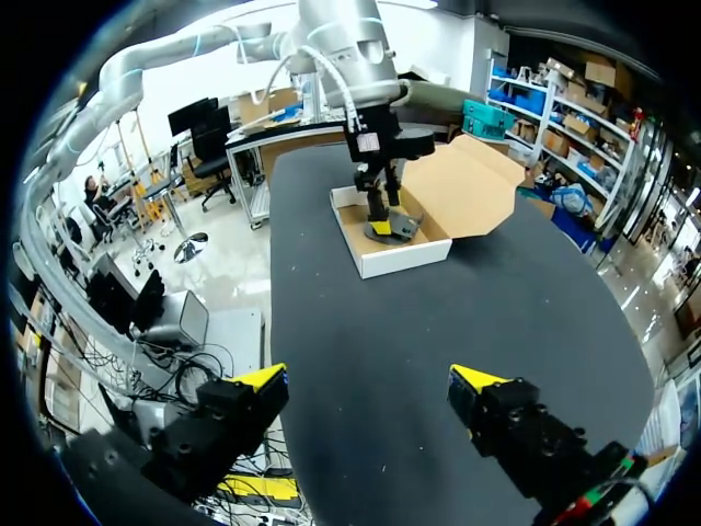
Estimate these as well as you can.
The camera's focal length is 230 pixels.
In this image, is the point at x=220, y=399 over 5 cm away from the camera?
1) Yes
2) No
1
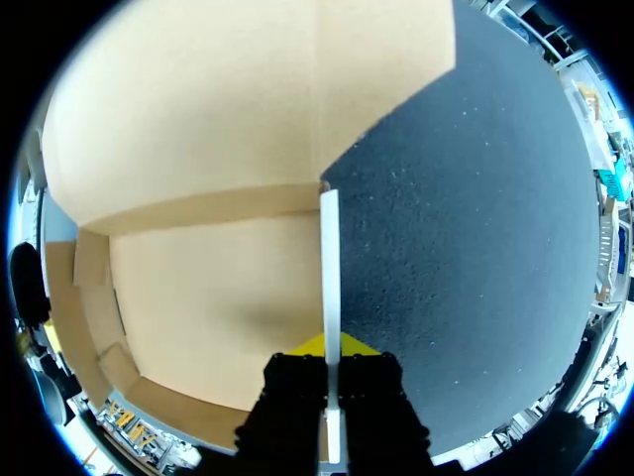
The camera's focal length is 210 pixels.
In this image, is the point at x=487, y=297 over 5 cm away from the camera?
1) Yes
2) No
1
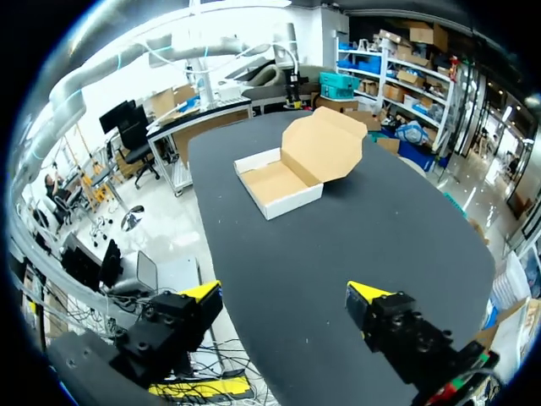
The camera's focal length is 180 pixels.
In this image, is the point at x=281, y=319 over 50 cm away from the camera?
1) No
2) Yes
1
